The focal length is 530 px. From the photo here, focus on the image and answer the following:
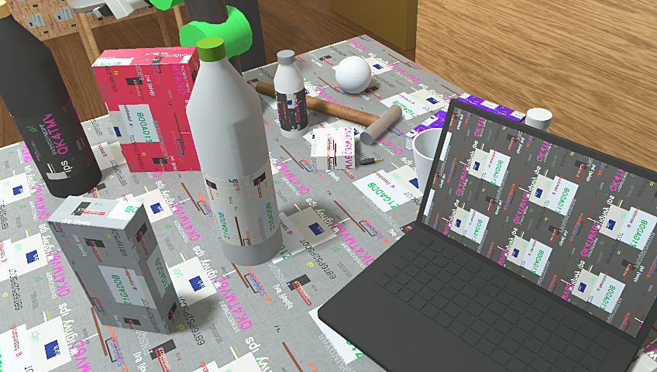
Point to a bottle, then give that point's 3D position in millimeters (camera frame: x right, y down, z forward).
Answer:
(234, 158), at (-111, -32, 626)

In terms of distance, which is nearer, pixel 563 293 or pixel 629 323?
pixel 629 323

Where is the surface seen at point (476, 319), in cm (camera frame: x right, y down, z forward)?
(17.8, 16.0, 63.6)

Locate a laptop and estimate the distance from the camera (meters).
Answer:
(511, 259), 0.676 meters

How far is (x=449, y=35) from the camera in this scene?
132.1 centimetres

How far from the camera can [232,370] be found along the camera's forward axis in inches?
24.24

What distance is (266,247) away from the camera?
2.401 feet

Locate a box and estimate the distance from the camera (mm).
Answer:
(117, 262), 585 mm

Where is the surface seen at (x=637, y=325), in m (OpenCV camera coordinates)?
(0.343, 0.154, 0.590)

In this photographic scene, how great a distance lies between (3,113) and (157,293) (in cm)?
225.1

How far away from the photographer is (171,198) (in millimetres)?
869

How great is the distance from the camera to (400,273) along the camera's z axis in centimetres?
69.7

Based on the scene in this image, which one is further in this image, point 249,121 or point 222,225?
point 222,225

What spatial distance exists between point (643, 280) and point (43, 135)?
83.0 centimetres

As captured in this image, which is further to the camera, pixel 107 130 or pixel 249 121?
pixel 107 130

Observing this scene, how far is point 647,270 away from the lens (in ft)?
1.878

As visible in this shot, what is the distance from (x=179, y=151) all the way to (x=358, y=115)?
0.329 meters

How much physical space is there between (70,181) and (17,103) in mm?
152

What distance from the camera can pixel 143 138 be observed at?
884 millimetres

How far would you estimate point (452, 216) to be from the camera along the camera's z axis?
72.3cm
